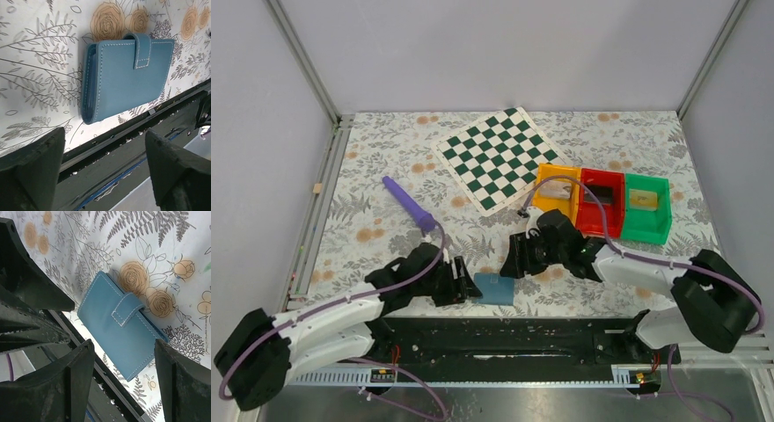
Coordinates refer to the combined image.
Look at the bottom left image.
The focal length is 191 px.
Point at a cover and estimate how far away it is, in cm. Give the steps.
Pixel: (121, 329)
Opposite edges: (91, 284), (149, 362)
Size in pixels = √((149 − 91)² + (362 − 284)²) = 97 px
Physical size ≈ 10.5 cm
Depth = focal length × physical size ÷ size in pixels = 191 × 10.5 ÷ 97 = 20.7 cm
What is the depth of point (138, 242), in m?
0.19
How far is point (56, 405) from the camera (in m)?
0.07
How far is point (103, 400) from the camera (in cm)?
26.6
